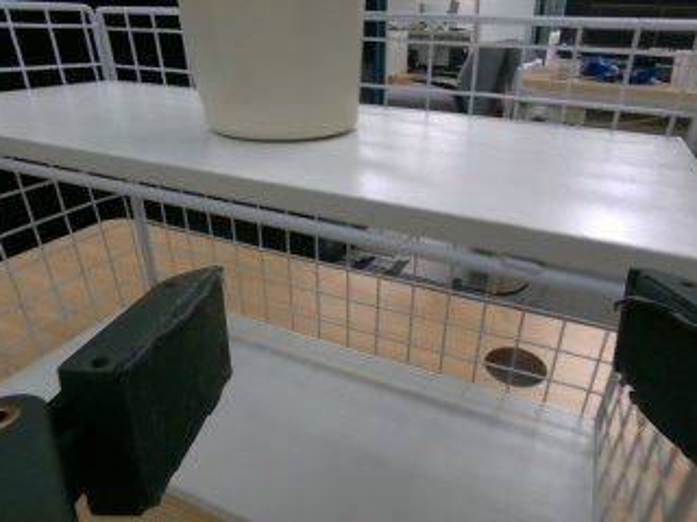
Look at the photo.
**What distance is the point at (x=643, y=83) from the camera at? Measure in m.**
1.404

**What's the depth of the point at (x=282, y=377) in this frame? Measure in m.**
0.345

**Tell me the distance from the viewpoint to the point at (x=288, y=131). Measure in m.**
0.215

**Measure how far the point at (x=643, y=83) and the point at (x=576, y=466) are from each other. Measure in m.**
1.538

